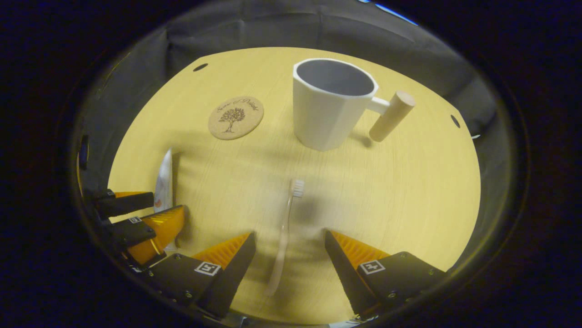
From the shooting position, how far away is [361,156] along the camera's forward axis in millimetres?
190

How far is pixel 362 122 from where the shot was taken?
0.684ft

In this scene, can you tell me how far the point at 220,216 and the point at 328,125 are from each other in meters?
0.17

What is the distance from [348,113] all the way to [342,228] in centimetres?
14.2

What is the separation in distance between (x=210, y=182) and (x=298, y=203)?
0.12 metres

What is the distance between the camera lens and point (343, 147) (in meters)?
0.20

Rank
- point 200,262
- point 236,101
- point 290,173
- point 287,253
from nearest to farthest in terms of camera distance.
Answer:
1. point 200,262
2. point 287,253
3. point 290,173
4. point 236,101

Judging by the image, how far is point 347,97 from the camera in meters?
0.09

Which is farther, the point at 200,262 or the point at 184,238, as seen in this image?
the point at 184,238

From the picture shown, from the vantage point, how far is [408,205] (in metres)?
0.17

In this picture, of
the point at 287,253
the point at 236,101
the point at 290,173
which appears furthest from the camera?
the point at 236,101

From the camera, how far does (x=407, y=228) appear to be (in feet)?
0.51

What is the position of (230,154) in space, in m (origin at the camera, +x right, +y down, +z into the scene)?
(-0.078, -0.037, 0.194)

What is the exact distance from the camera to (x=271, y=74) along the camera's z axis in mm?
249

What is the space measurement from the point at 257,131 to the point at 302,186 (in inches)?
4.30

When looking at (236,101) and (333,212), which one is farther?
(236,101)

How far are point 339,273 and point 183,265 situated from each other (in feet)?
0.38

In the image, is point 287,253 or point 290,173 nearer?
point 287,253

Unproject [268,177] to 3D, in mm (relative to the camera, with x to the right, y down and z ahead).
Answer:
(-23, -2, 184)

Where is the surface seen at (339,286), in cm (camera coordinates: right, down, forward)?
(7.1, 16.4, 13.9)

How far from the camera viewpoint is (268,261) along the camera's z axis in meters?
0.15

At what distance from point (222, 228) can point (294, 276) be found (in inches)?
4.50

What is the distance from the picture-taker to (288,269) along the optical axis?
0.15 metres
